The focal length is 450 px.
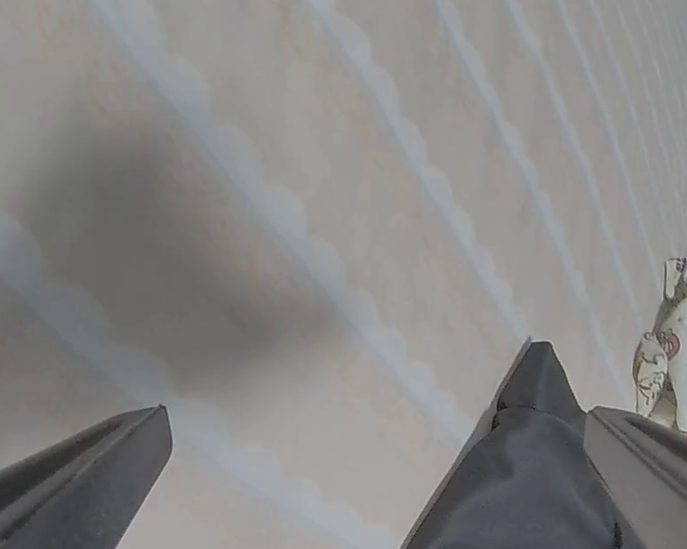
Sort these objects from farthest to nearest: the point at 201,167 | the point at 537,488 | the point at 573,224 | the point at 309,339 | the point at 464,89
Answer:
the point at 573,224 → the point at 537,488 → the point at 464,89 → the point at 309,339 → the point at 201,167

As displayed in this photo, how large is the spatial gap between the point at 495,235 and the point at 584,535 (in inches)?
9.78

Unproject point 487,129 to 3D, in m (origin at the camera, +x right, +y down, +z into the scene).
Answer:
(0.082, -0.082, 0.242)

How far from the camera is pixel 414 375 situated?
0.717 feet

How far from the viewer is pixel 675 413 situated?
429 mm

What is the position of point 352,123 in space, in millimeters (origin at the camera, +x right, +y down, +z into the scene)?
(4, -63, 182)

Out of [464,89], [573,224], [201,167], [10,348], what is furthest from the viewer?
[573,224]

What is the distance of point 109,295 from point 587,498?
0.332m

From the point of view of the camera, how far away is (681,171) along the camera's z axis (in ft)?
1.824

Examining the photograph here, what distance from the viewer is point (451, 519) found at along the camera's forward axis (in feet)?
0.759

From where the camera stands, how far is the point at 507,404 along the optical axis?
26.6 centimetres

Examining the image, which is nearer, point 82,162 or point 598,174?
point 82,162

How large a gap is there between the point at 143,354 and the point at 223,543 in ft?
0.272

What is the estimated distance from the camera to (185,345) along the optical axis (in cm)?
15.0

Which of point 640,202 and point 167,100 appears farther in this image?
point 640,202

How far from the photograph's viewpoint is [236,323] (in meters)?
0.160

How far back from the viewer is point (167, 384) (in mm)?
147

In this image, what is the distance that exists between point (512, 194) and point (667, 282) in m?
0.391

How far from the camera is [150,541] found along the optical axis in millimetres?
147

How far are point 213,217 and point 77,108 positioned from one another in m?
0.056

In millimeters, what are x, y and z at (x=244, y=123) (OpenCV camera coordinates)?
(-36, -53, 154)

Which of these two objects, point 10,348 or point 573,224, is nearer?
point 10,348

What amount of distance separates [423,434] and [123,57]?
0.211 metres
